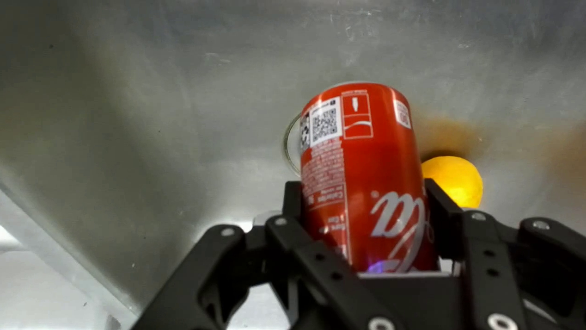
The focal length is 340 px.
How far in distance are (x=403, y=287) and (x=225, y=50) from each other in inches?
8.01

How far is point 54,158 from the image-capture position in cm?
19.1

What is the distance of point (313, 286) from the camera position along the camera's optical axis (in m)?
0.086

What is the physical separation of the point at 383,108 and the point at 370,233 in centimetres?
5.6

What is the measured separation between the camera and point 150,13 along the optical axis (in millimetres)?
222

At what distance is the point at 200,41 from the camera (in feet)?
0.777

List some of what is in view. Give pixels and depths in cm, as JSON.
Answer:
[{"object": "red can", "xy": [363, 151], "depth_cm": 13.6}]

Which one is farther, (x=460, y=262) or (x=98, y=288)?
(x=98, y=288)

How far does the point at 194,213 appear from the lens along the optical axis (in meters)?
0.359

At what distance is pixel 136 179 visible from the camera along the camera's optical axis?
27.6 cm

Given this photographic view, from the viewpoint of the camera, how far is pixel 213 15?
8.79 inches

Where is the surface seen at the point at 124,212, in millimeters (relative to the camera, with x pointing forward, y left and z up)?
(262, 129, -37)

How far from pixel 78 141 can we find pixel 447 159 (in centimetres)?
27.6

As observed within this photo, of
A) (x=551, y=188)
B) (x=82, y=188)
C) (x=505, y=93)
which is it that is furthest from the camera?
(x=551, y=188)

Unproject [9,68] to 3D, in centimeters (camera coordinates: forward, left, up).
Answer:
(16.1, 13.3, 4.5)

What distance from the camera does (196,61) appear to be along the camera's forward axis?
0.812 feet

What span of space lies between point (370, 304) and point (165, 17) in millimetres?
221
